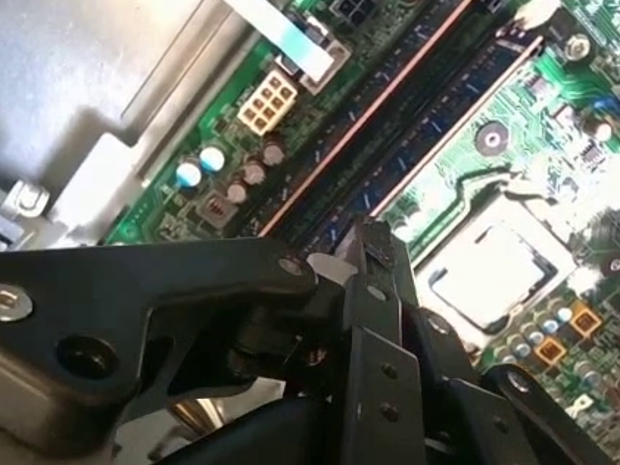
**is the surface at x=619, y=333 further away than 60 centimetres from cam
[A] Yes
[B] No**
B

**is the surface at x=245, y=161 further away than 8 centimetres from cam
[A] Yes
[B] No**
A

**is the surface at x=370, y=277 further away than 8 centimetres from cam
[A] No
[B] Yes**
B

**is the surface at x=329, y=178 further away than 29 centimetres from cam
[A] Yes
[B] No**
B

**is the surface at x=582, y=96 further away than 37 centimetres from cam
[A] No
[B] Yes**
A

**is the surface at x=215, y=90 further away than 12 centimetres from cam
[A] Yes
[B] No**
A

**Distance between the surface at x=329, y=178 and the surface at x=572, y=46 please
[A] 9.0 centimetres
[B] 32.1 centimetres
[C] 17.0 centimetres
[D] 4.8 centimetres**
A

